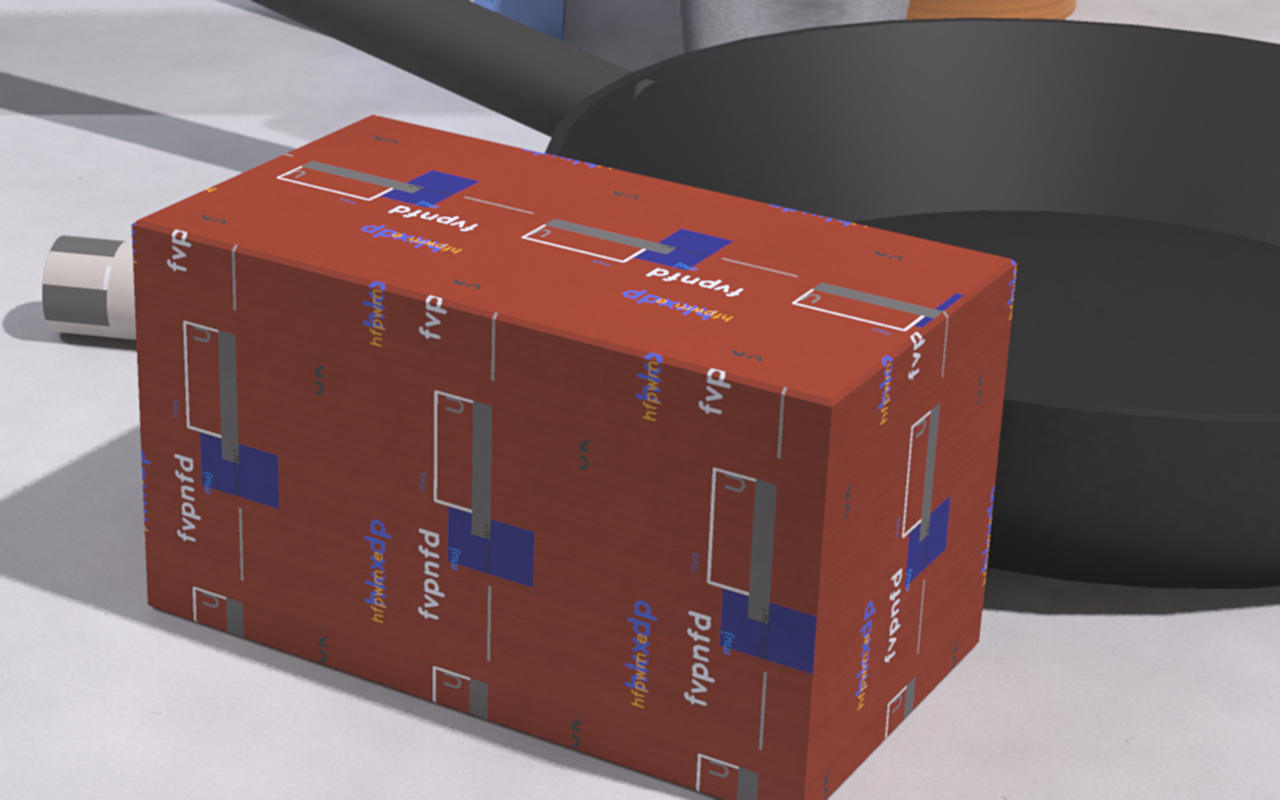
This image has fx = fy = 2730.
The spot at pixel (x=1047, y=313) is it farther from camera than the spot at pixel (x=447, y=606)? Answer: yes
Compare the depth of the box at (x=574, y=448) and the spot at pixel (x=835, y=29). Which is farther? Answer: the spot at pixel (x=835, y=29)
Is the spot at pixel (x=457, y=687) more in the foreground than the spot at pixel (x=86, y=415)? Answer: yes
